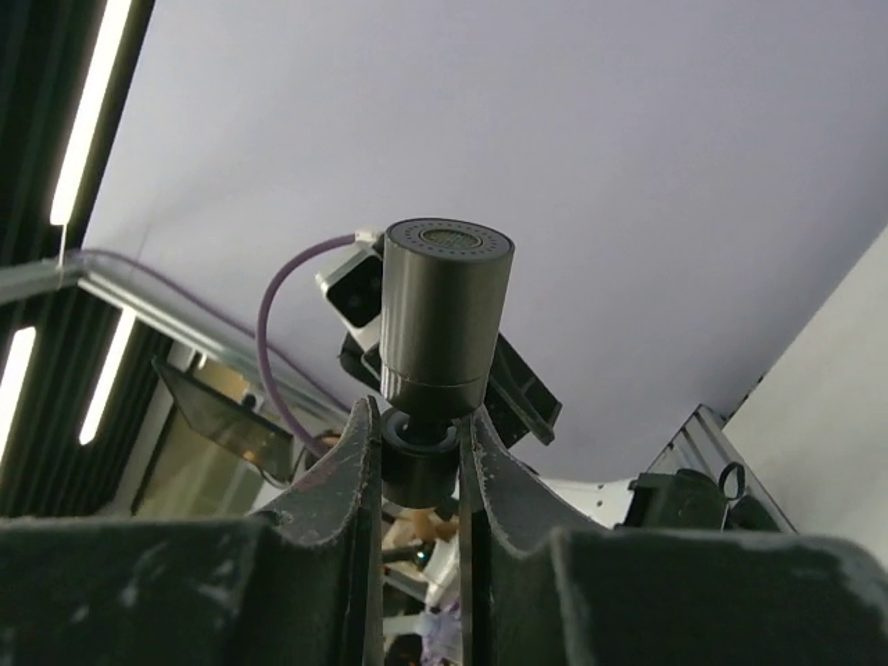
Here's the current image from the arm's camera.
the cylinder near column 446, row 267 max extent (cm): 4
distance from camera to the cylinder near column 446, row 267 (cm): 11
